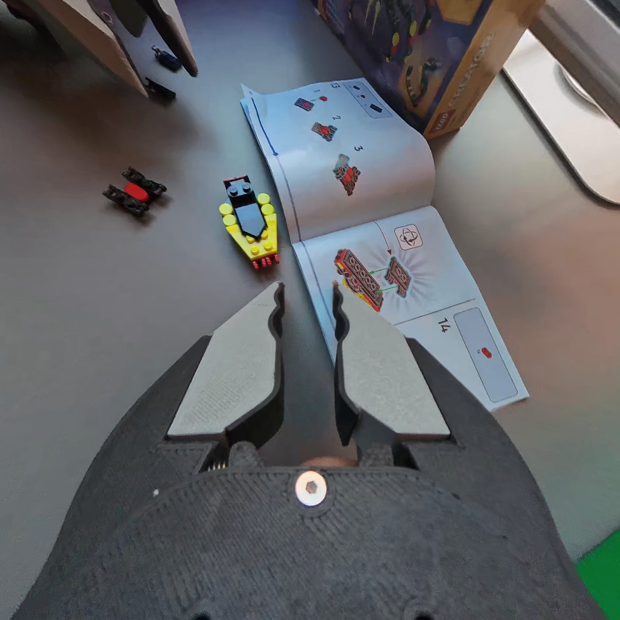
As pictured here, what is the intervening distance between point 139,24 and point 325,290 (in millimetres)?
216

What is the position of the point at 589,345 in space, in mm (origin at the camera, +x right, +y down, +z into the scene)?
(176, 23, 164)

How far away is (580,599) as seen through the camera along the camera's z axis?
41 millimetres

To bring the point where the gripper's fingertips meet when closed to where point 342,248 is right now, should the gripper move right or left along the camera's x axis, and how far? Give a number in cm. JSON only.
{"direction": "right", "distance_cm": 2.1}

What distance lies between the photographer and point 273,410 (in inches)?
2.80

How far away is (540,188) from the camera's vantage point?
194 mm

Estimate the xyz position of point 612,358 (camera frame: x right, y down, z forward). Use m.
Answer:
(0.190, 0.030, 0.163)

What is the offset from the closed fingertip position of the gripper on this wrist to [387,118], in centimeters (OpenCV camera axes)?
(5.5, -12.1, 3.0)

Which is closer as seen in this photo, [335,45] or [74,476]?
[74,476]

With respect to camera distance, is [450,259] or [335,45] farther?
[335,45]

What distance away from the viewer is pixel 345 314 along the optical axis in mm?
107

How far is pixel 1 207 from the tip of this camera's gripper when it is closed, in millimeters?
199

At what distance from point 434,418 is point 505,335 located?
13.1 cm

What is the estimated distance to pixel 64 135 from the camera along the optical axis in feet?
0.586

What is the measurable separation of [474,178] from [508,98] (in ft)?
0.303

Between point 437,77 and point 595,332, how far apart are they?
0.190 m

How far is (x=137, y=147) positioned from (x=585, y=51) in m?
0.268

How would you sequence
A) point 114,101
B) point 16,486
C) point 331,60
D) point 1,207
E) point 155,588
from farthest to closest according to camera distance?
point 331,60, point 114,101, point 1,207, point 16,486, point 155,588

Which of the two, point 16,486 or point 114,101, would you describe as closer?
point 16,486

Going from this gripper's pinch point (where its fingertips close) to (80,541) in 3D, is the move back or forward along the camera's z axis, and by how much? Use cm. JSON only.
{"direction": "back", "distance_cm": 10.7}

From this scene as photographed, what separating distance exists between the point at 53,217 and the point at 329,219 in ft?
0.568

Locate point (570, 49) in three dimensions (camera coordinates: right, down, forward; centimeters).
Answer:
(14.4, -14.4, 14.4)

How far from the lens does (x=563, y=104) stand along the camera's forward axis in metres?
0.213

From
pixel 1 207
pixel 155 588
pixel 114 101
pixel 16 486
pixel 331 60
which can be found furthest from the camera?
pixel 331 60

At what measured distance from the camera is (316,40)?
0.219 m

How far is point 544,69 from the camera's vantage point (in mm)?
223

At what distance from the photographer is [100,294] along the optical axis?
15.3 cm
